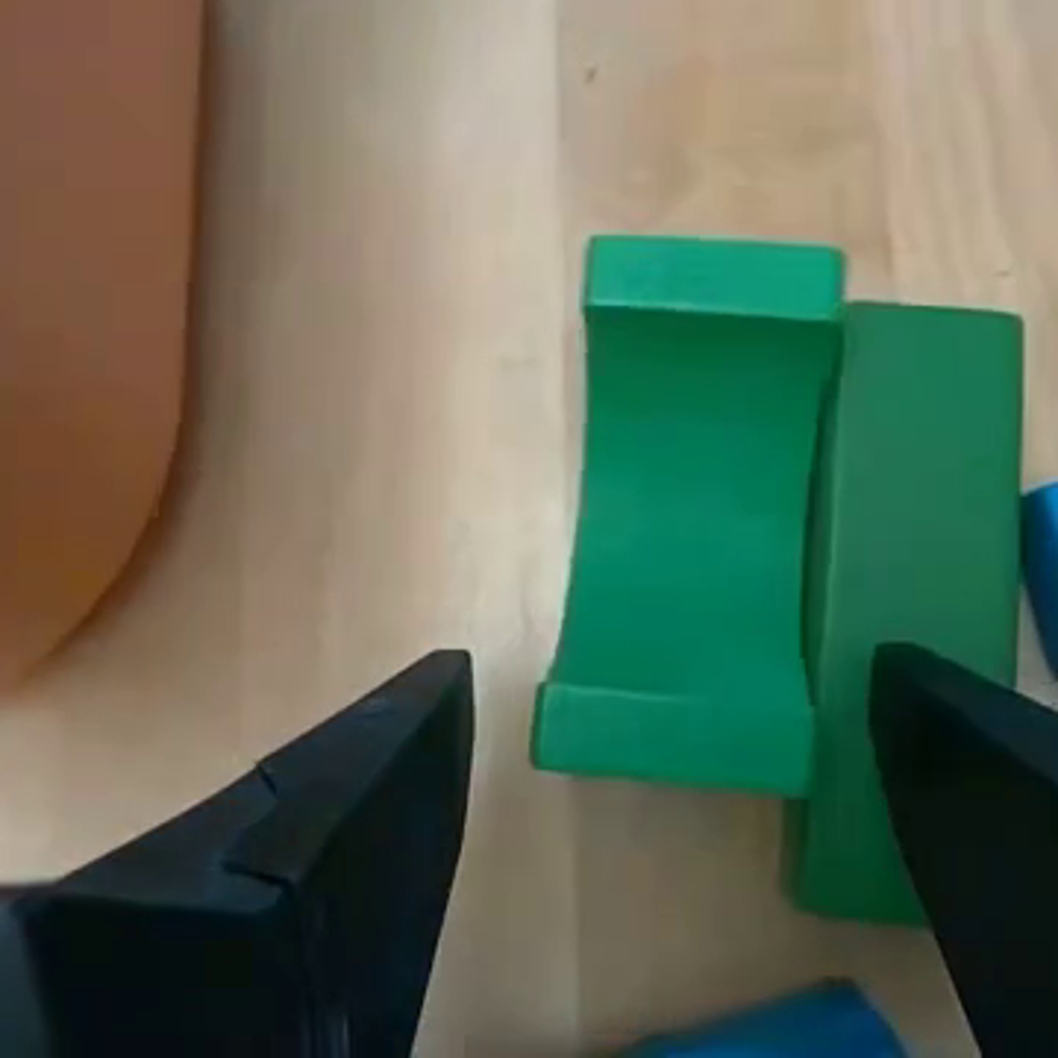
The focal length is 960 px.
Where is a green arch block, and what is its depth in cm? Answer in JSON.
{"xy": [692, 521], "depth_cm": 11.5}
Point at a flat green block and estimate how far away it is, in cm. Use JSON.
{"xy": [912, 592], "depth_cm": 11.2}
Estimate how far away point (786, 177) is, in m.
0.139
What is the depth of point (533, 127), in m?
0.143
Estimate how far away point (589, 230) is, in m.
0.139
